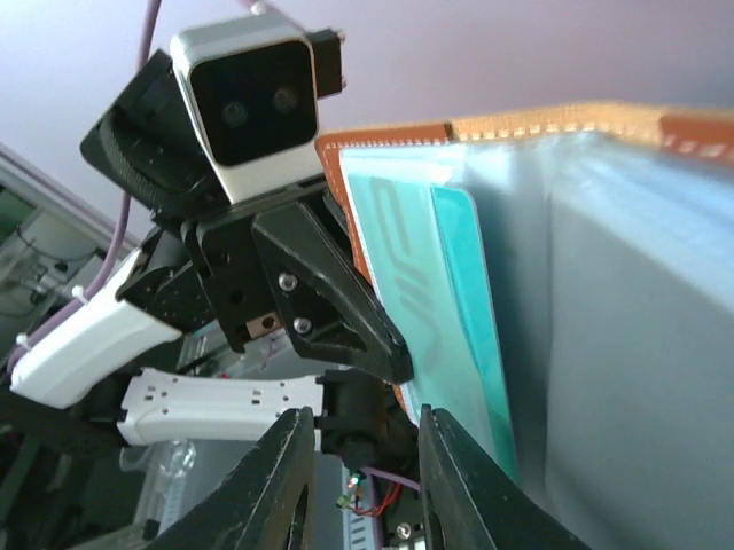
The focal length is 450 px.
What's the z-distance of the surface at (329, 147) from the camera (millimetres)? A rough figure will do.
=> 121mm
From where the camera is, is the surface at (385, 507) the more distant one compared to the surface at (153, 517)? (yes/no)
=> No
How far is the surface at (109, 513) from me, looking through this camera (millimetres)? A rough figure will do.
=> 2308mm
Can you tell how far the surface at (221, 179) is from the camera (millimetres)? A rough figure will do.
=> 171mm
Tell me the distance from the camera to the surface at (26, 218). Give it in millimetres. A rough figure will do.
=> 733mm
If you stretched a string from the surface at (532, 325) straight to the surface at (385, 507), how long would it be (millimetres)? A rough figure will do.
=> 484mm
